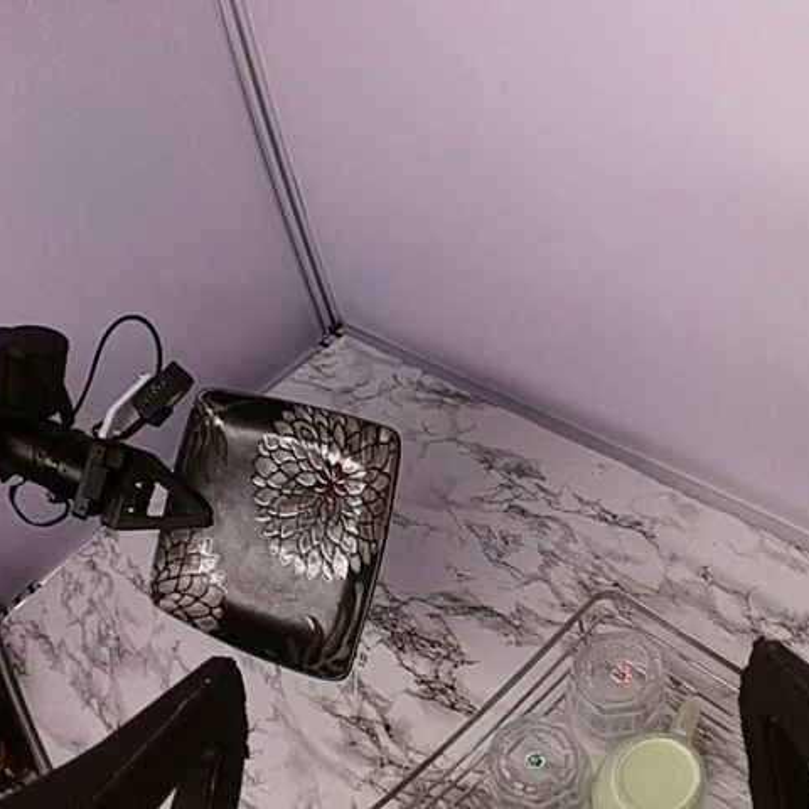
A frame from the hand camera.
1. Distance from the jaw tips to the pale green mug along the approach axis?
104 millimeters
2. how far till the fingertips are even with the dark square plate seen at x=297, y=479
287 millimeters
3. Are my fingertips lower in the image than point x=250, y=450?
yes
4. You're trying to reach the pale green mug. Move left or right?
right
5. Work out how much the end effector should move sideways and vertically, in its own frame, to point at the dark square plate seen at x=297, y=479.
141 millimeters to the left, 152 millimeters down
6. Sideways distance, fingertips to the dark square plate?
141 millimeters to the left
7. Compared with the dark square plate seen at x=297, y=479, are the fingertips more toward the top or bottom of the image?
bottom
